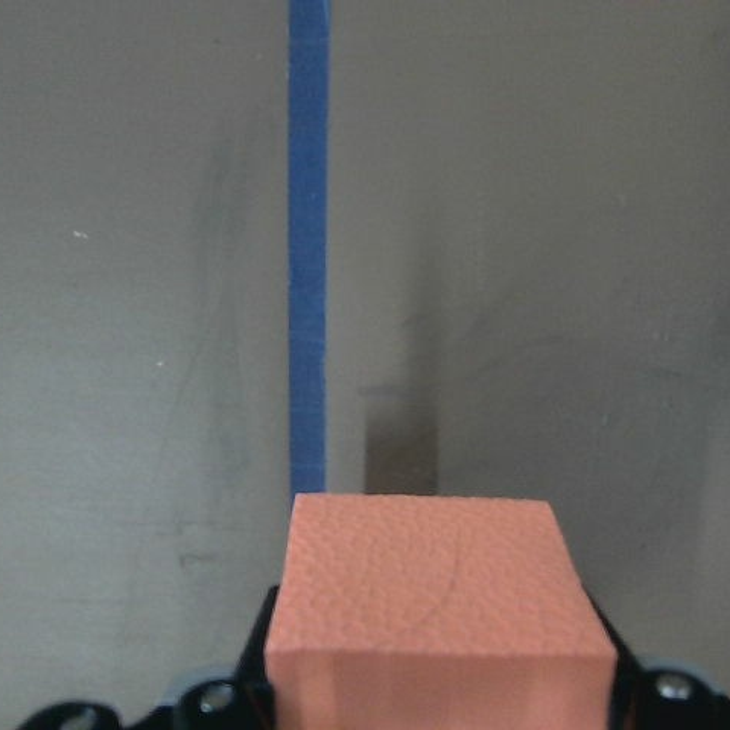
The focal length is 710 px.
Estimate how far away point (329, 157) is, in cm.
18.0
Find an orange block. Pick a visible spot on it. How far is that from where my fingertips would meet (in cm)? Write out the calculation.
Where the fingertips would meet: pixel (423, 621), depth ≈ 16.0 cm
Orange block: pixel (431, 612), depth ≈ 13.3 cm
Forward = object depth − fingertip depth = 13.3 − 16.0 = -2.7 cm
Right of the fingertips ≈ -0.1 cm
Down from the fingertips ≈ -1.2 cm
Straight-line distance = √(forward² + right² + down²) = √((-2.7)² + (-0.1)² + (-1.2)²) = 3.0 cm
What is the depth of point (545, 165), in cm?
17.9
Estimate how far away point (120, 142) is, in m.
0.181
